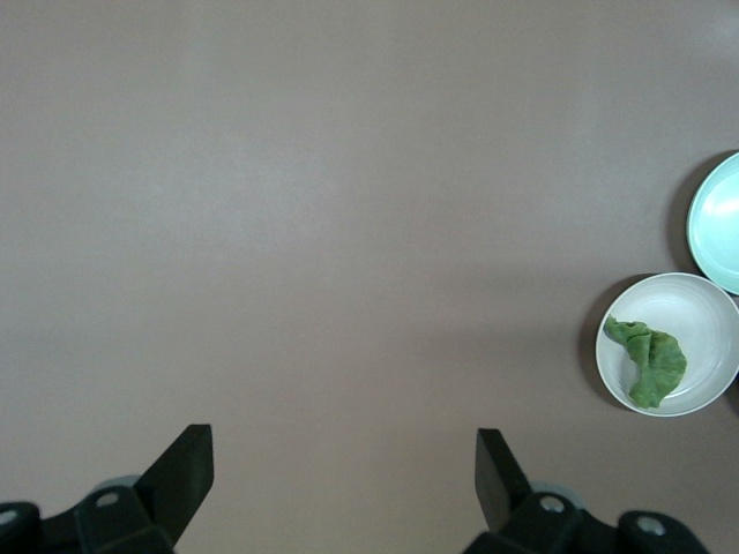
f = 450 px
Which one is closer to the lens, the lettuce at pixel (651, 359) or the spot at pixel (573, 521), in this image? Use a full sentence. The nearer to the camera, of the lettuce at pixel (651, 359) and the spot at pixel (573, 521), is the spot at pixel (573, 521).
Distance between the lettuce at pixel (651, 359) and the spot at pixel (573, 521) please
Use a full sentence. The actual distance between the lettuce at pixel (651, 359) and the spot at pixel (573, 521) is close to 60.5cm.
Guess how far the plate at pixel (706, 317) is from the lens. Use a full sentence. Along the camera's viewing axis, the plate at pixel (706, 317) is 60.5cm out.
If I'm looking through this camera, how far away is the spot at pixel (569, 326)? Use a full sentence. The distance between the lens and the spot at pixel (569, 326) is 61.9cm.
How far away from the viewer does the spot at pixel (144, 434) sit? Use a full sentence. From where the picture was taken, the spot at pixel (144, 434) is about 64.5cm away.
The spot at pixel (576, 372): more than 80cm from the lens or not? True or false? False.
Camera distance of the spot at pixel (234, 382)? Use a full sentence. The distance from the camera to the spot at pixel (234, 382) is 63.5cm.
